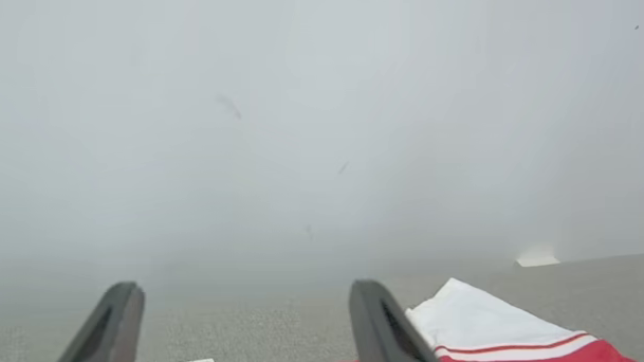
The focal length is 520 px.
[request] For this image, is the camera closer to the spot at pixel x=350, y=31 or not, when compared with the spot at pixel x=404, y=330? Answer yes or no.
[reply] No.
[request] Estimate how far from the lens the spot at pixel x=148, y=233 is. Answer in centimetres. Just the number.
[reply] 60.8
[request] What's the z-distance of the spot at pixel x=105, y=173 from the camera? Answer in centimetres. Just the number.
[reply] 54.2
